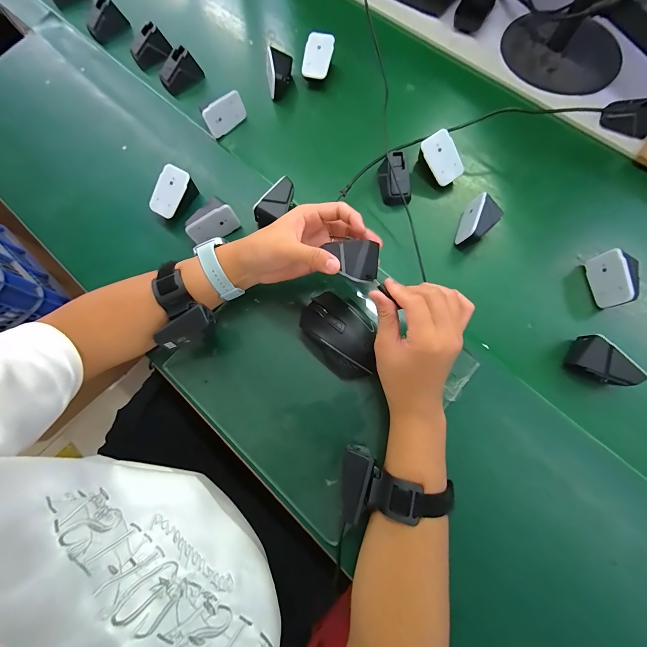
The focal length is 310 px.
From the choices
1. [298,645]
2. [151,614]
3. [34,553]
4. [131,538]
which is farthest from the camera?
[298,645]

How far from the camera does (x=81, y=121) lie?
0.500m

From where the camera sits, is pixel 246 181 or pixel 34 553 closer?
pixel 34 553

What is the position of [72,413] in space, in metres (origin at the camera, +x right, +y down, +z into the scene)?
(-0.928, 0.333, 1.129)

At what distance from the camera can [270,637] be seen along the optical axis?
28.9 centimetres

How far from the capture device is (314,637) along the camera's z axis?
40.4 centimetres

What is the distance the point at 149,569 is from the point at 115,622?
51mm

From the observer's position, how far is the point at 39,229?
458 millimetres

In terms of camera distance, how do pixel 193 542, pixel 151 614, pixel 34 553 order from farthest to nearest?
pixel 193 542 → pixel 151 614 → pixel 34 553

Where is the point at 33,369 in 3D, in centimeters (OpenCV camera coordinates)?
(-27.8, 4.4, 29.3)

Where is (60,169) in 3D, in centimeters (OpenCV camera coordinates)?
(-41.7, -24.3, 48.4)

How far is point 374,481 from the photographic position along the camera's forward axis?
31.0cm

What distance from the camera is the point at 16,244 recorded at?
2.734ft

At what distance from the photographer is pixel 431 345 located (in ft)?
0.869

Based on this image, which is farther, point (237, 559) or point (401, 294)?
point (237, 559)

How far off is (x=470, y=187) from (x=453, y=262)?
0.127 meters

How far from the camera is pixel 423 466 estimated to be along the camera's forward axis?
29.2 centimetres

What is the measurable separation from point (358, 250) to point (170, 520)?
364 millimetres

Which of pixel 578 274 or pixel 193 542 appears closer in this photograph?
pixel 193 542

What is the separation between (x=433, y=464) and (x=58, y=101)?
78.1 centimetres

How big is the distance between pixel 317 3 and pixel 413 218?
1.526 ft

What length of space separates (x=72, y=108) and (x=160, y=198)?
26.2 cm

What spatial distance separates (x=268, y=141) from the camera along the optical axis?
0.523m
